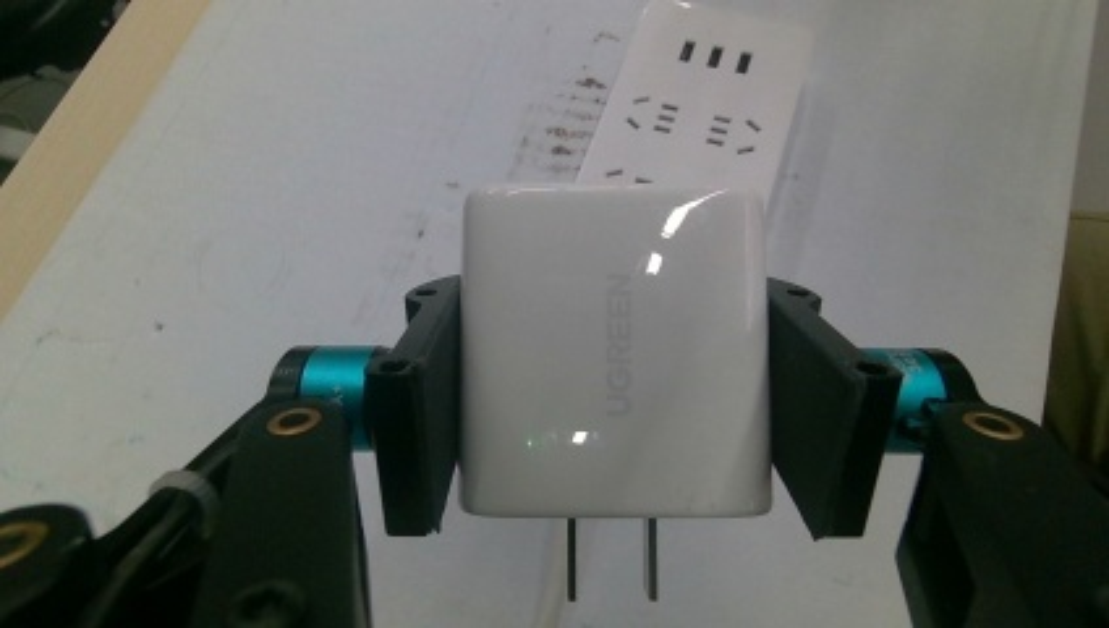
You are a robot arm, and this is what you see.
Moving straight at a fixed speed, which of the charger or the power strip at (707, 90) would take the camera more seconds to touch? Answer: The power strip.
Switching sharp focus from the charger to the power strip, should the focus distance move nearer or farther? Answer: Farther.
Reading the photo row by row from the bottom, which of the power strip or the charger would you reach first? Answer: The charger.
